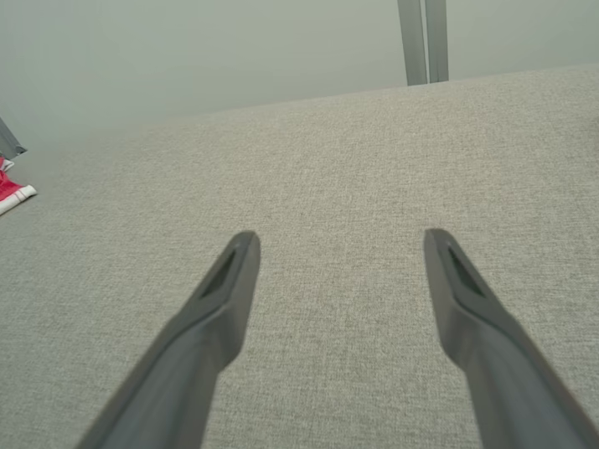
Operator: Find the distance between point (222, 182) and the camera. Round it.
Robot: 14 in
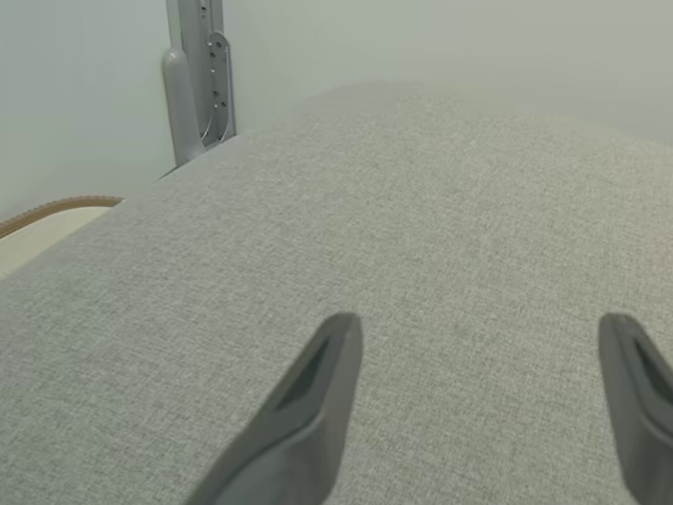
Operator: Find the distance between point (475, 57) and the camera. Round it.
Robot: 32 in
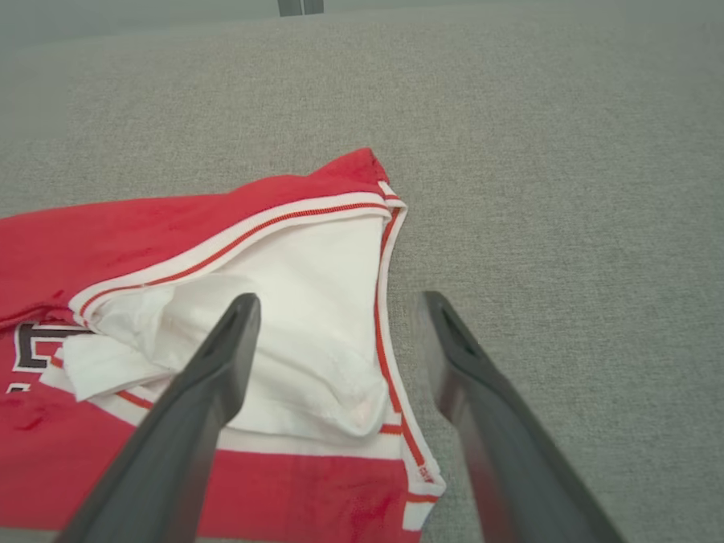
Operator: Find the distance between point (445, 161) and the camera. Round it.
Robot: 10 in
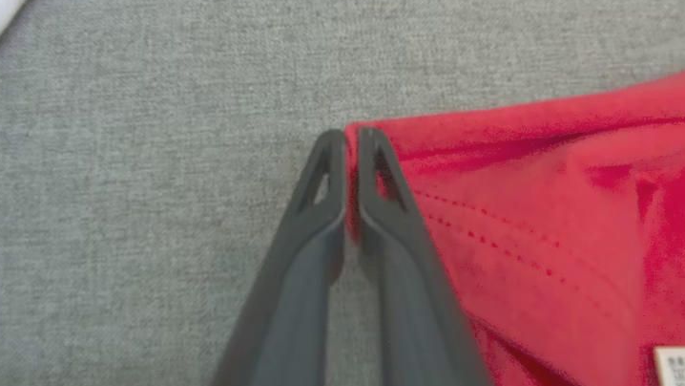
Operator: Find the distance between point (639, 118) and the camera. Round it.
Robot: 5 in
